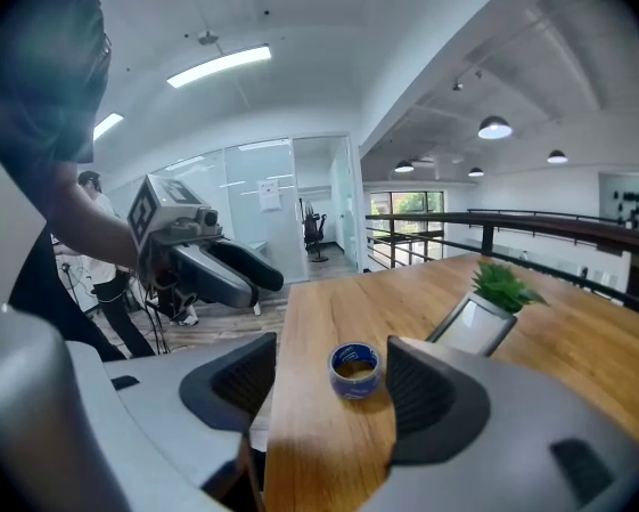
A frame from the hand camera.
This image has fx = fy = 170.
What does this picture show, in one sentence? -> It shows a gripper's view of a wooden table with a roll of tape and a potted plant on it, inside a bright, office-like room.
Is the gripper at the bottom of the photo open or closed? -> The gripper is open.
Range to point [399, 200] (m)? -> 5.05 m
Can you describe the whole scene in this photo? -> A wrist-mounted or hand-held camera looks over a wooden table in a bright indoor space, with gripper fingers in the foreground and objects resting on the tabletop, including a roll of tape and a green plant in a pale pot. On the left, a person's arm is beside another gripper-like device, and someone else stands further back. Behind them are glass partitions, a dark railing and hanging ceiling lamps.
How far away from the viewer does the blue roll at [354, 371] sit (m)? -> 0.28 m
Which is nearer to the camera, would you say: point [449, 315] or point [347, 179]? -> point [449, 315]
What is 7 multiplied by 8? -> 7 multiplied by 8 is 56.
